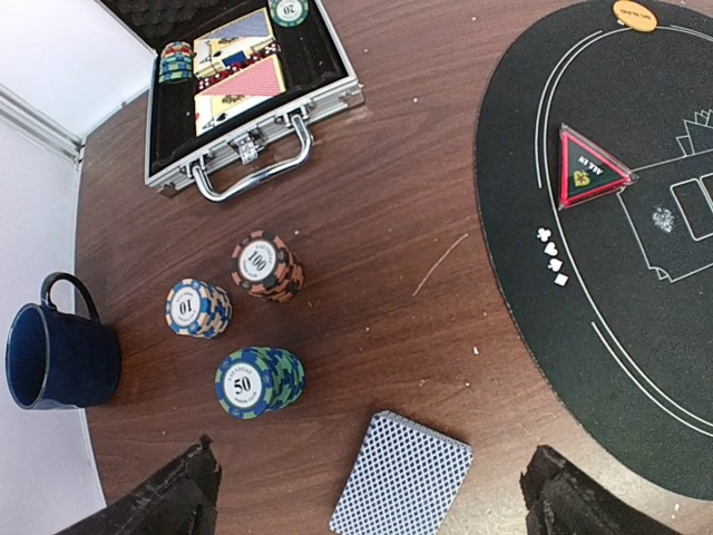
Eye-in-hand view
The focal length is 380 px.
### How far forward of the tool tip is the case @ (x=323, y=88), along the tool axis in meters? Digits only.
0.239

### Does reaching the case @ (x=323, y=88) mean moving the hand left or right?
left

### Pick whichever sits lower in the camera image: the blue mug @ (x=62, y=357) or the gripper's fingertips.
the gripper's fingertips

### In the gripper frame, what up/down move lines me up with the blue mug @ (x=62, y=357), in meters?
0.061 down

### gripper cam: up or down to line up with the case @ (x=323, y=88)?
up

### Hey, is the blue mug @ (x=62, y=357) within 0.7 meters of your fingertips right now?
yes

